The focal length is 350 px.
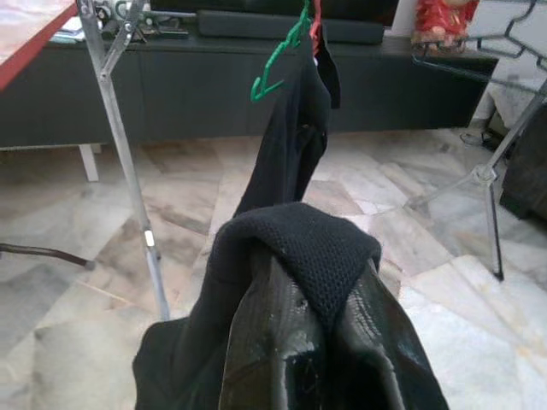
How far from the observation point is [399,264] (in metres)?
1.220

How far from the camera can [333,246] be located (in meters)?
0.073

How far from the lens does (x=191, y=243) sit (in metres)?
1.208

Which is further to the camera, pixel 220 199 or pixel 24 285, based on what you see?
pixel 220 199

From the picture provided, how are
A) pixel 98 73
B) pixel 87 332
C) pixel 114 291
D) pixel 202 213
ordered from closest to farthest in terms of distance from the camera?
pixel 98 73 → pixel 87 332 → pixel 114 291 → pixel 202 213

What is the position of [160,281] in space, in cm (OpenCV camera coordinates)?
(-26.3, 17.6, 79.1)

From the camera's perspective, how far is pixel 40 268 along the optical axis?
105.2cm

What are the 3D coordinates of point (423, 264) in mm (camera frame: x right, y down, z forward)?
(525, 213, 1231)

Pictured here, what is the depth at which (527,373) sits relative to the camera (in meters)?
0.931

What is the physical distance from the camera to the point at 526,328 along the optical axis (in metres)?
1.049

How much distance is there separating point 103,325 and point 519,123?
52.63 inches

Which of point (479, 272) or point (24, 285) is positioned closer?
point (24, 285)

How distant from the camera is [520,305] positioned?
44.18 inches

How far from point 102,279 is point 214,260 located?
1.094m

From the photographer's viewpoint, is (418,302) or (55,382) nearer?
(55,382)

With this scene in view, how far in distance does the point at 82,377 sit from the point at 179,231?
544mm

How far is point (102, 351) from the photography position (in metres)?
0.873

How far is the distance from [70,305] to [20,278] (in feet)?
0.639

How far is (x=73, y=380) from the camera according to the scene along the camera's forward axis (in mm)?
816

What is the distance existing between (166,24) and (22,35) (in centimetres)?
87.5

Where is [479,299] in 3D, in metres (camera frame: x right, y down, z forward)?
(0.665, 0.310, 1.124)

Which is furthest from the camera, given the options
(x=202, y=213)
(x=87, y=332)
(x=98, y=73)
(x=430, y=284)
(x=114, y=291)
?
(x=202, y=213)

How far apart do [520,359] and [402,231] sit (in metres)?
0.550
